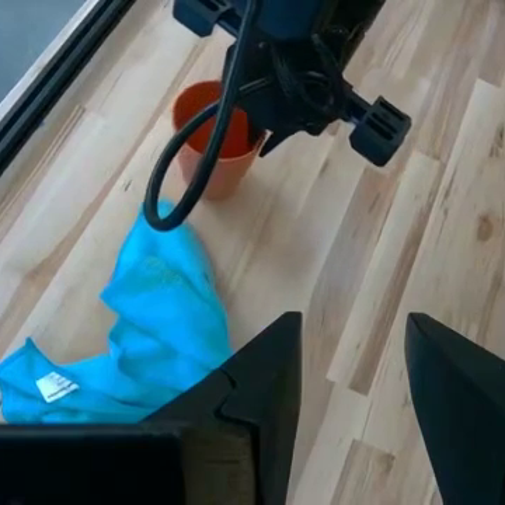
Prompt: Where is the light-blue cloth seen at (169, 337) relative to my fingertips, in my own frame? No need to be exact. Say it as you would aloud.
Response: Left five inches, then down five inches, then forward nine inches

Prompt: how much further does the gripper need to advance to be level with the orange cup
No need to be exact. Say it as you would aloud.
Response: Thirteen inches

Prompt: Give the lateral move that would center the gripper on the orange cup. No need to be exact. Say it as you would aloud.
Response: Left four inches

